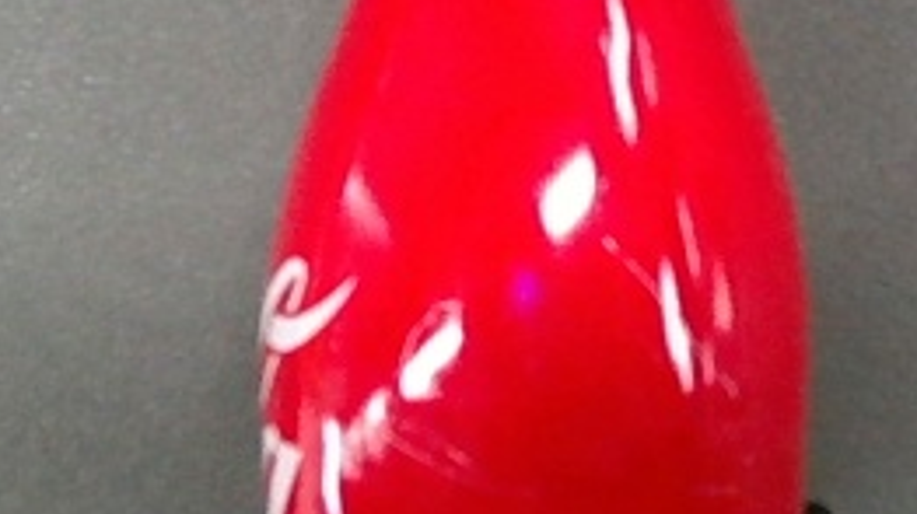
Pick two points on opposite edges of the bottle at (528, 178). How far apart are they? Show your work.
Real span ≈ 4.2 cm
Edges: (292, 178), (782, 178)
Apparent span = 782 - 292 = 490 px
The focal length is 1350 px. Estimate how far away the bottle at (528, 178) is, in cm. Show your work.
Distance = focal length · real span / apparent span = 1350 · 4.2 / 490 = 11.6 cm
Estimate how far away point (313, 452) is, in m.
0.111
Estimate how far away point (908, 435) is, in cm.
15.4
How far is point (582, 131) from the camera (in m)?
0.108
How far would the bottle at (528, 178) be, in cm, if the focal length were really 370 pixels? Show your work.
Distance = focal length · real span / apparent span = 370 · 4.2 / 490 = 3.2 cm
